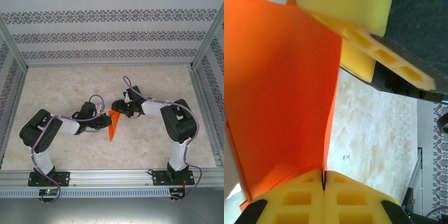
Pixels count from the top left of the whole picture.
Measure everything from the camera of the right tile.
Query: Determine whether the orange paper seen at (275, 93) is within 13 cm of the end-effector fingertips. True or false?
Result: true
